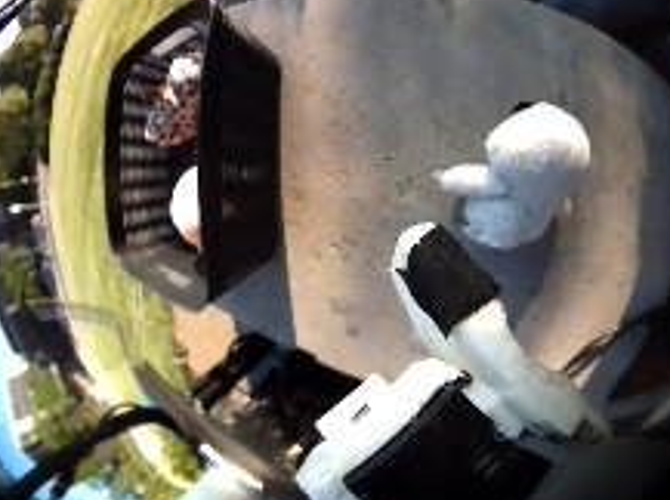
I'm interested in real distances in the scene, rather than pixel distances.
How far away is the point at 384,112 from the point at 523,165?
164mm

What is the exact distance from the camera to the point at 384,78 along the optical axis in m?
0.222

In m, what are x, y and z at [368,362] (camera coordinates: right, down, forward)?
(0.054, 0.179, 0.357)

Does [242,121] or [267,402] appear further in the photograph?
[267,402]

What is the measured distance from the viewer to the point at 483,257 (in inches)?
9.63

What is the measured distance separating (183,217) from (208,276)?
101 mm

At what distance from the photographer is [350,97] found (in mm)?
242

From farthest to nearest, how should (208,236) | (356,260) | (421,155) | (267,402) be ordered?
1. (267,402)
2. (356,260)
3. (421,155)
4. (208,236)

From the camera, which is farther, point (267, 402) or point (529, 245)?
point (267, 402)

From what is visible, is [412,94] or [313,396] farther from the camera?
[313,396]

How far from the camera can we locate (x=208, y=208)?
0.198 m

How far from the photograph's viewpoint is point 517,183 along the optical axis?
5.63 inches

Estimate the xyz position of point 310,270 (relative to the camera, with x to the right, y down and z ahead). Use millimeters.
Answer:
(-35, 29, 337)

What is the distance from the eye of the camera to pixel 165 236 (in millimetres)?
405

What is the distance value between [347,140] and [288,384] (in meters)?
0.570

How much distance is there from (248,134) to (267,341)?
1.534ft

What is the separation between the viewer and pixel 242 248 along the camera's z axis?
262mm

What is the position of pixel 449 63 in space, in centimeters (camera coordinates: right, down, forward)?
(13.1, -19.9, 19.2)

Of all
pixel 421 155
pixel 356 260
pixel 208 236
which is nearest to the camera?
pixel 208 236

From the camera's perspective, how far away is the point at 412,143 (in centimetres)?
23.6

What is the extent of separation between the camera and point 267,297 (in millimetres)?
391

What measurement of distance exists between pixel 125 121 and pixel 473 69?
1.766 feet

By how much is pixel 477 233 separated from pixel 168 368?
2885mm
